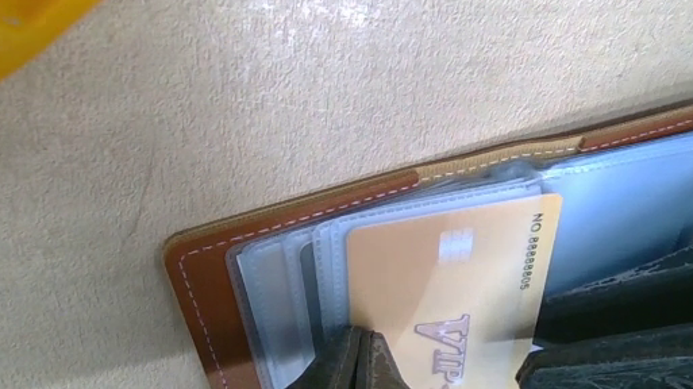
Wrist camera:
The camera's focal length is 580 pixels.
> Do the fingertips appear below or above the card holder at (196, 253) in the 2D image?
Below
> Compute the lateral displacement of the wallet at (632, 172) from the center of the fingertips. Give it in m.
right 0.072
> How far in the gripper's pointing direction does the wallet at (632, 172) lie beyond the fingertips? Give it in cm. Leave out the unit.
3.6
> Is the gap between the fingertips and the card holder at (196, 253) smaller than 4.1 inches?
Yes
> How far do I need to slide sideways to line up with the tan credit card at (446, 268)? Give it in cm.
right 2.2
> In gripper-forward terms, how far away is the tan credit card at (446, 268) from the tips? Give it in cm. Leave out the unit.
1.2
